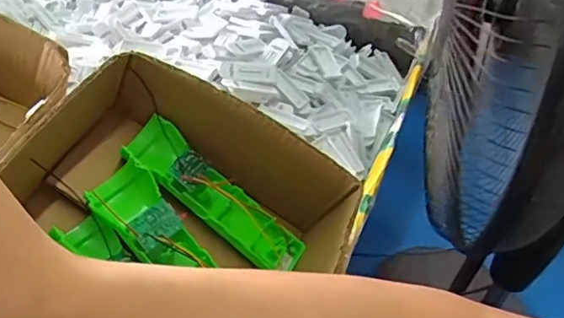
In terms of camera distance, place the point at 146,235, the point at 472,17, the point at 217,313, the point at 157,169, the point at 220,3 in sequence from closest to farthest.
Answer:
the point at 217,313 < the point at 146,235 < the point at 157,169 < the point at 472,17 < the point at 220,3

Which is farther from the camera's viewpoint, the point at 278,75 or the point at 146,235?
the point at 278,75

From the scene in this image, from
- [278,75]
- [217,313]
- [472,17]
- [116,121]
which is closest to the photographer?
[217,313]

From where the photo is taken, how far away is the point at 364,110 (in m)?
0.596

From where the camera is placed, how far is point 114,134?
458 millimetres

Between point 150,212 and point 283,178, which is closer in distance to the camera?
point 150,212

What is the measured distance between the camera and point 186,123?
0.441 m

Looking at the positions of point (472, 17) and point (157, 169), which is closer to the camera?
point (157, 169)

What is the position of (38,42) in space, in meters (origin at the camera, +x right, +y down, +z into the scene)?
(-0.194, -0.093, 0.425)

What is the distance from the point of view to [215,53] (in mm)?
552

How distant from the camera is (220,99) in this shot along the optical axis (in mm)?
415

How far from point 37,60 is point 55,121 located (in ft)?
0.347

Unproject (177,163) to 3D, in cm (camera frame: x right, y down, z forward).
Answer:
(-8.2, 0.3, 42.2)

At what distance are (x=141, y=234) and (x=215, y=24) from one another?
326 millimetres

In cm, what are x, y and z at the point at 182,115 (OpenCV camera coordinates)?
(-8.1, -3.4, 43.7)

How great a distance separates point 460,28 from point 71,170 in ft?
1.112

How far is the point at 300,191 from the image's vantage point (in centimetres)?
45.2

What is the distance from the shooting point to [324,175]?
43.1cm

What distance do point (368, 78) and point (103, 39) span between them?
29.2 cm

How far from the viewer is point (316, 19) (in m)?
0.698

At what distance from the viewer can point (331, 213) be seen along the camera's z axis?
1.479 feet

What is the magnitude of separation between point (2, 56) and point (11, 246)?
252 mm

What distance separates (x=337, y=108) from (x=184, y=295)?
1.116 ft
